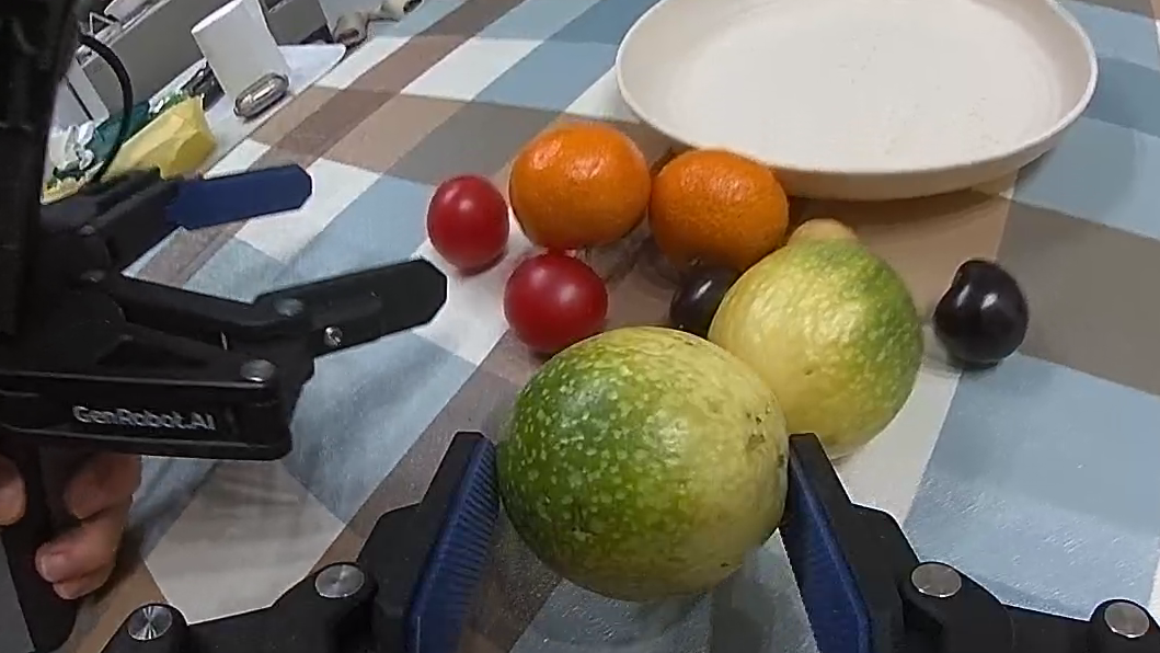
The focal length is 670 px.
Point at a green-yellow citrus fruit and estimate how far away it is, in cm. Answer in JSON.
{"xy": [643, 462], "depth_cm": 9.9}
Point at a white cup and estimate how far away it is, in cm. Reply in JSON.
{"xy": [240, 46], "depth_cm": 71.6}
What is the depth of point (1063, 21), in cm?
25.1
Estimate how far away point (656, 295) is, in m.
0.228
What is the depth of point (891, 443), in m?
0.170
